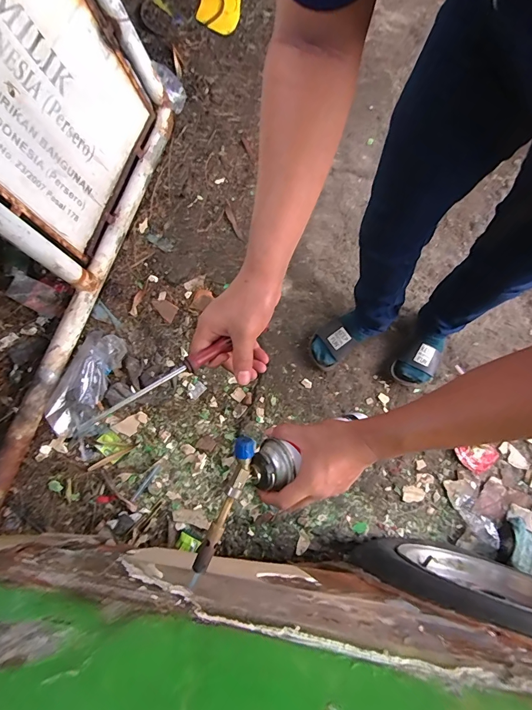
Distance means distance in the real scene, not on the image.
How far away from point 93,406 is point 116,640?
787mm

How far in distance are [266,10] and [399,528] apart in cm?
176.4

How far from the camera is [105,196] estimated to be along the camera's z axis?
1.024 m

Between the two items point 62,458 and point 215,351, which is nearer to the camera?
point 215,351

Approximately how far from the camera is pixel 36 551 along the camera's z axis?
0.451m

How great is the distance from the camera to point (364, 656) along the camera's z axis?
35.8 centimetres

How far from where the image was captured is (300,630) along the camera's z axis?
36.8 cm

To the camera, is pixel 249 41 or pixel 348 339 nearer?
pixel 348 339

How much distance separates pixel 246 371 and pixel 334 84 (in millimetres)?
289

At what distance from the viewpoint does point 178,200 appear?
1136 mm

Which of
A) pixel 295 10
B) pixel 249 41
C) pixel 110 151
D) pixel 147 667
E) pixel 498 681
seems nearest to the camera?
pixel 147 667

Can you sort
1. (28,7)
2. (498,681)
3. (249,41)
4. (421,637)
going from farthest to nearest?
(249,41) → (28,7) → (421,637) → (498,681)

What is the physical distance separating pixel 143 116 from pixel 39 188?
0.426 metres

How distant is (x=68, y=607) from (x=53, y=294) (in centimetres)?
92.1

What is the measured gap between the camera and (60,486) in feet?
3.100

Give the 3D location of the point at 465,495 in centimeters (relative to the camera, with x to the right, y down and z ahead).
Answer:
(53.2, 37.3, 98.2)

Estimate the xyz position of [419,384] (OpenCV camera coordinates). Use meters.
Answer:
(0.432, 0.082, 1.035)

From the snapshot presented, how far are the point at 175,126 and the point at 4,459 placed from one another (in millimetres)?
1078

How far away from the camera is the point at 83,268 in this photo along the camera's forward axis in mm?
957

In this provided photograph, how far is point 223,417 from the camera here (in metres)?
1.024

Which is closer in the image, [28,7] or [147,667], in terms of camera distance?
[147,667]

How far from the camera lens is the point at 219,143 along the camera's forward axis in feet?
3.914

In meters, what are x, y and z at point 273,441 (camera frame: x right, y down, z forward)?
(0.009, 0.102, 0.432)
